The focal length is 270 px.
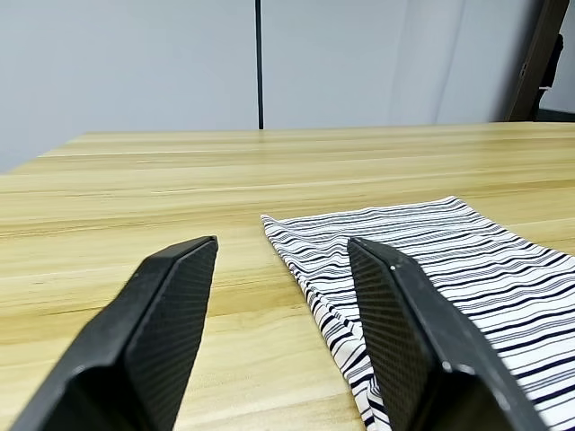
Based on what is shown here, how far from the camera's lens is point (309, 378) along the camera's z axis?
184 mm

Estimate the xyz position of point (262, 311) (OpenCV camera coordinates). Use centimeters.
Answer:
(-2.2, 6.9, 23.2)

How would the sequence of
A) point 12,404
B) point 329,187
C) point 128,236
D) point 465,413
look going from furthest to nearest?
point 329,187
point 128,236
point 12,404
point 465,413

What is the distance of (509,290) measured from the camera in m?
0.25

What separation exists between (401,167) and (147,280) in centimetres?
56.7

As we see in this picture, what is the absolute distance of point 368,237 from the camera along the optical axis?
32.7 centimetres

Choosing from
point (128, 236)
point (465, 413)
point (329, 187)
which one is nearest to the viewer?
point (465, 413)

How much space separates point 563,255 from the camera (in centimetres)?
29.1

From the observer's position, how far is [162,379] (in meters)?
0.06

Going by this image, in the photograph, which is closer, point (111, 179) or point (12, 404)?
point (12, 404)

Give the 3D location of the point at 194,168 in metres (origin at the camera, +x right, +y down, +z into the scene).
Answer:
(-0.180, -0.119, 0.520)

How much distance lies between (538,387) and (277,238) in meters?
0.25

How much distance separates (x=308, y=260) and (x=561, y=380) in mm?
208

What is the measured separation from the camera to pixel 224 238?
325 mm

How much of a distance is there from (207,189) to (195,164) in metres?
0.13

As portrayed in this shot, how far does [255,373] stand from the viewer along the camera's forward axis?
186 mm

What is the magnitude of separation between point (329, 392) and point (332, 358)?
25 mm

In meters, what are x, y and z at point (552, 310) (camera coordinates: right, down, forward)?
(0.223, 0.067, 0.228)

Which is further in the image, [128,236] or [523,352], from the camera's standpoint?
[128,236]

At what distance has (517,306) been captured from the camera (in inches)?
9.11

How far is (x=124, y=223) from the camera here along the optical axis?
350 millimetres

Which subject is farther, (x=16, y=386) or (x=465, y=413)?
(x=16, y=386)

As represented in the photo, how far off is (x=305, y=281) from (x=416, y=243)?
0.15 meters
